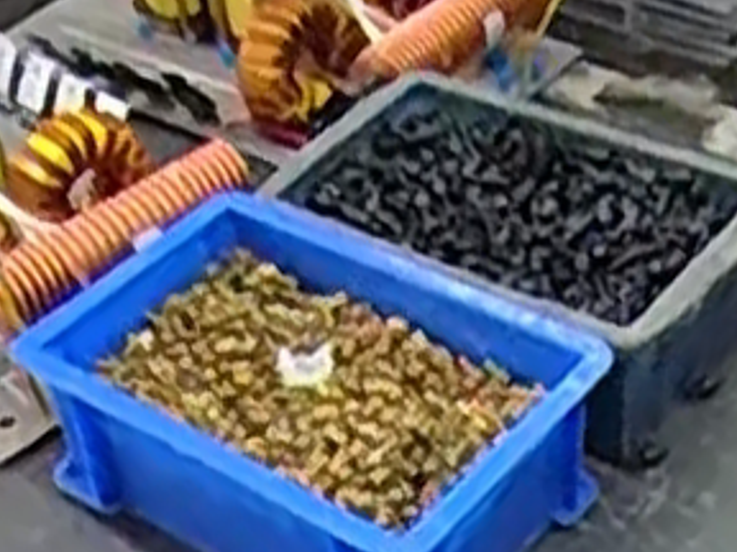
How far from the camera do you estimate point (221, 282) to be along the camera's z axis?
52.2 cm

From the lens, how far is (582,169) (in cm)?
55.2

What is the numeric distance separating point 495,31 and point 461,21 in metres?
0.019

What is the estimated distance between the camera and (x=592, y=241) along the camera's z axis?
530 mm

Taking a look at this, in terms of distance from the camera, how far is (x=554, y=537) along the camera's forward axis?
47.9 centimetres

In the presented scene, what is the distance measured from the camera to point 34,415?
52.5cm

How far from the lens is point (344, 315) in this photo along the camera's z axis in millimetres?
505

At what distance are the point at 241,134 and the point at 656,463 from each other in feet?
0.801

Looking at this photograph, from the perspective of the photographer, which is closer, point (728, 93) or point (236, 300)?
point (236, 300)

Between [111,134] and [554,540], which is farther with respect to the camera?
[111,134]

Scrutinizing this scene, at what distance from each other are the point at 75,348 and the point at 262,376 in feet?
0.181

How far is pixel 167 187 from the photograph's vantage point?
0.545 m

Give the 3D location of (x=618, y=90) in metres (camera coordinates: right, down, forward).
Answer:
(0.099, -0.074, 0.673)

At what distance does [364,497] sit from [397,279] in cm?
8.5

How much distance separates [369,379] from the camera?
48.9 centimetres

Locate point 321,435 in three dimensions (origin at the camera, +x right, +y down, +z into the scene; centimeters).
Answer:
(-1.3, 4.6, 47.8)

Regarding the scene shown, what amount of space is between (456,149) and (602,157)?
0.049 m

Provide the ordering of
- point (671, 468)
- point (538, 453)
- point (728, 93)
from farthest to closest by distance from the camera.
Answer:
point (728, 93)
point (671, 468)
point (538, 453)

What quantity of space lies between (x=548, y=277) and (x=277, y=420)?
98 millimetres

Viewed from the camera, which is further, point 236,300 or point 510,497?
point 236,300

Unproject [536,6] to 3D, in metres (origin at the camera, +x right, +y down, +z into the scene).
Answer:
(0.066, -0.106, 0.666)

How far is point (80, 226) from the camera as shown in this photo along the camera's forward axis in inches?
20.92

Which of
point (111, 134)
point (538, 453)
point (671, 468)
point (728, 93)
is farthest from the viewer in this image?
point (728, 93)
